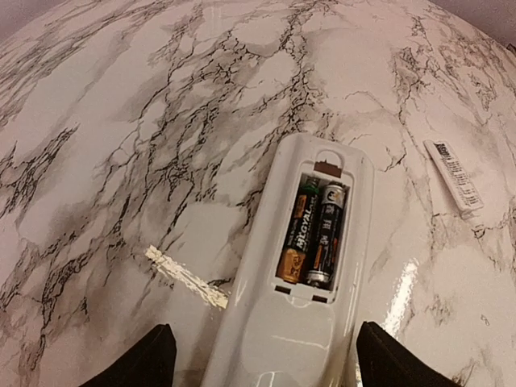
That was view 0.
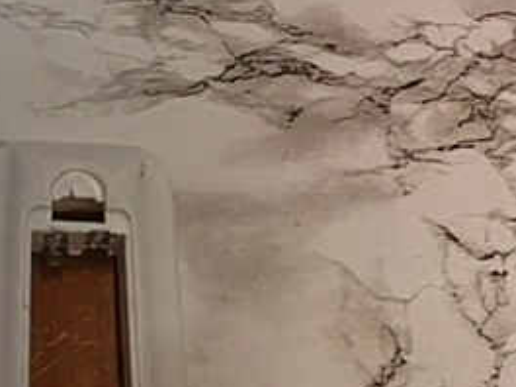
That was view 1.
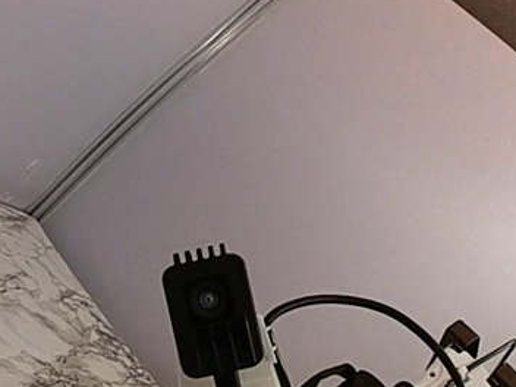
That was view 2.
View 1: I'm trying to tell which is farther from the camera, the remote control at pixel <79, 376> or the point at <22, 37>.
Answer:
The point at <22, 37>.
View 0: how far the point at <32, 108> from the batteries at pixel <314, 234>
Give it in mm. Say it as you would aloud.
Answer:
Two hundred twenty-five millimetres.
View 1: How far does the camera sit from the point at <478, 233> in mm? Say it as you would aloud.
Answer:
Two hundred eleven millimetres.
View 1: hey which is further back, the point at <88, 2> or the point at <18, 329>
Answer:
The point at <88, 2>.
